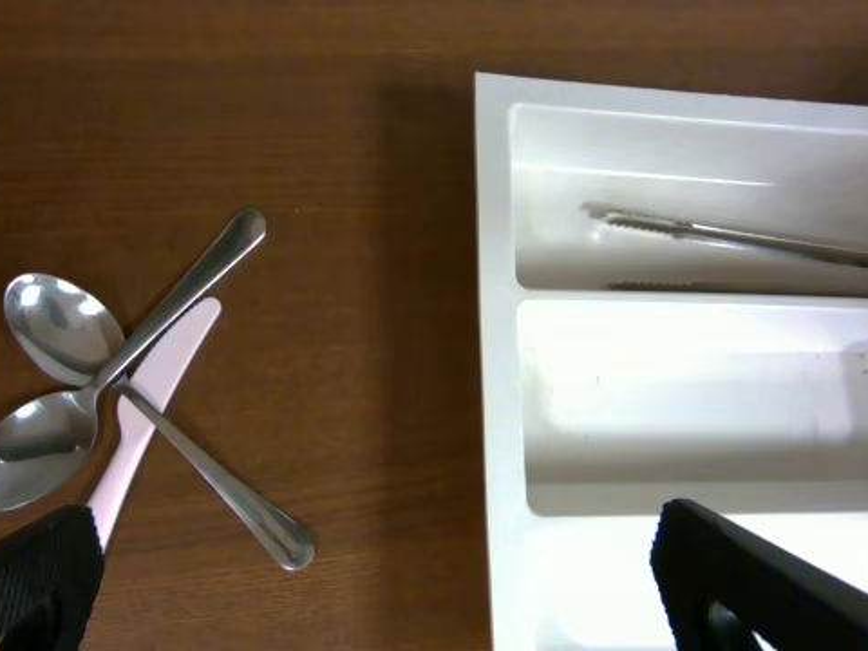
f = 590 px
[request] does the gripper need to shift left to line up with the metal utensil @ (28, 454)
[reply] yes
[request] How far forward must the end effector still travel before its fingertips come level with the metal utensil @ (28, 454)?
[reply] Depth-wise, along the approach, the metal utensil @ (28, 454) lies in front of the fingers by 141 mm.
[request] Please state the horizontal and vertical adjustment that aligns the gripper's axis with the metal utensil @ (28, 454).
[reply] Aligning the claw with the metal utensil @ (28, 454) in the end effector's frame takes 160 mm left and 96 mm down.
